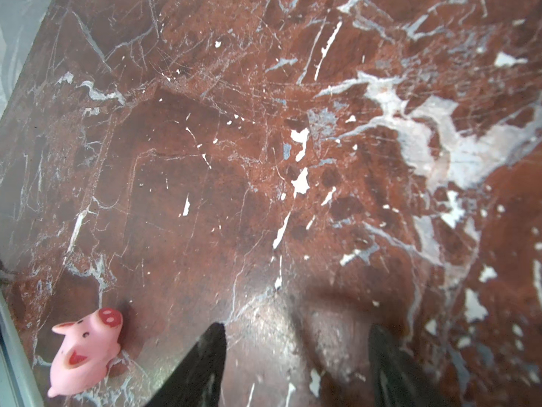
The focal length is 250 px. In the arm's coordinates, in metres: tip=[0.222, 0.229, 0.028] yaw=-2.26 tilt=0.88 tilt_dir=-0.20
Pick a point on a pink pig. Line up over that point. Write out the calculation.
Pink pig: pixel (90, 348)
Going straight down, the gripper lands at: (312, 325)
Offset right in the image ~ -0.136 m
Offset up in the image ~ -0.020 m
Image right, in the arm's axes = (cos(yaw), sin(yaw)) = (cos(-2.26), sin(-2.26)) = (-0.636, -0.772)
Image up, in the arm's axes = (-sin(yaw), cos(yaw)) = (0.772, -0.636)
Move = offset right * image right + offset up * image up = -0.136 * (-0.636, -0.772) + (-0.020) * (0.772, -0.636) = (0.071, 0.118) m
Goal = tip + move = (0.222, 0.229) + (0.071, 0.118) = (0.293, 0.347) m
Length of the move = sqrt(0.071**2 + 0.118**2) = 0.138 m
Already lined up (within 0.02 m)? 0.138 >= 0.02, so no
